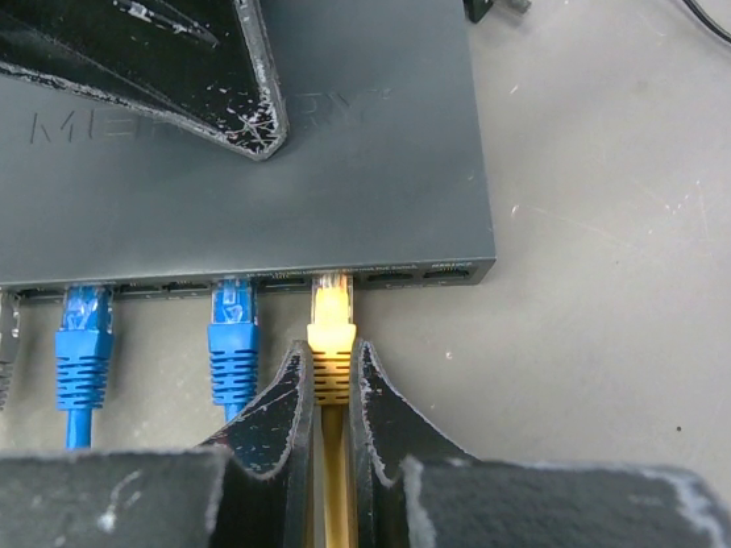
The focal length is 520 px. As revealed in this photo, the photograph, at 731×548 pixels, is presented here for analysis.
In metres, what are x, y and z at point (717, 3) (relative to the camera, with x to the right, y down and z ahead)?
(0.138, -0.106, 0.206)

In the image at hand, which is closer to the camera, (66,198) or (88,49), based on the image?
(88,49)

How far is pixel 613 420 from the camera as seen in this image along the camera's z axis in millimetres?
154

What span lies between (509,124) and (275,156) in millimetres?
88

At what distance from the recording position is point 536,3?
207 mm

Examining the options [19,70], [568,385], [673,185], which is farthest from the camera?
[673,185]

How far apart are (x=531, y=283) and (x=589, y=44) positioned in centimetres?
10.2

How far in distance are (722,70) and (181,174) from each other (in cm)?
19.8

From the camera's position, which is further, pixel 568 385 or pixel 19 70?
pixel 568 385

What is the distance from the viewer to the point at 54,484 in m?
0.031

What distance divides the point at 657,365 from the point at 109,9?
0.176m

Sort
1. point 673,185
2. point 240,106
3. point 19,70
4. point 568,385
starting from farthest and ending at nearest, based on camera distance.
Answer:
1. point 673,185
2. point 568,385
3. point 240,106
4. point 19,70

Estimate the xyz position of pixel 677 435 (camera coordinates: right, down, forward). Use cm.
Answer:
(9.2, 4.8, 15.3)

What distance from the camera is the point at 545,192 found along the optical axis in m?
0.179

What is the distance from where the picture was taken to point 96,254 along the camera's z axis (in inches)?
5.76

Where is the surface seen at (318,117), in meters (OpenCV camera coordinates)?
(-0.015, -0.048, 0.160)

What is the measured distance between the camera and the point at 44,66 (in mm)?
110

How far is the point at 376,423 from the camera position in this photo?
88 millimetres

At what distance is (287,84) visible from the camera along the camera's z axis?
16.4 centimetres

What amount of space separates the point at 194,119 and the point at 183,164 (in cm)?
2.3

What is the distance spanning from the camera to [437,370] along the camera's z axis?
160mm

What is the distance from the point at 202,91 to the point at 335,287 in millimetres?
63

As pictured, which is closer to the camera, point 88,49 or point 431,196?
point 88,49
